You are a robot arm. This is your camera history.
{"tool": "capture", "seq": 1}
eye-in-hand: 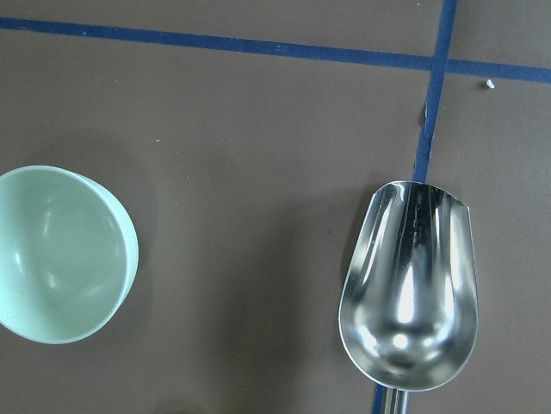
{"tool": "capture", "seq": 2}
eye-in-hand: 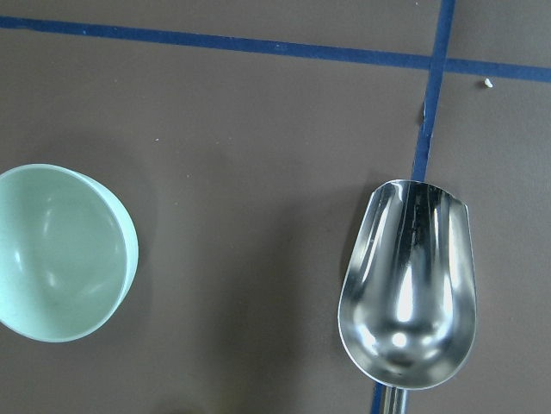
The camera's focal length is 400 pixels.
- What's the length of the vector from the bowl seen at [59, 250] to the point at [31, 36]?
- About 18.7cm, straight-line.
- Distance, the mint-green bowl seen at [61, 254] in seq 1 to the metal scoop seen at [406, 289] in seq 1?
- Close to 29.0cm.
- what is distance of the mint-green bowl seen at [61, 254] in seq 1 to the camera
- It's roughly 34.7cm from the lens.
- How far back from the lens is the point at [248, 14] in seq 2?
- It's roughly 31.7cm from the lens.
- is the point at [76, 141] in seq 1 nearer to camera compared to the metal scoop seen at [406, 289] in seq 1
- no
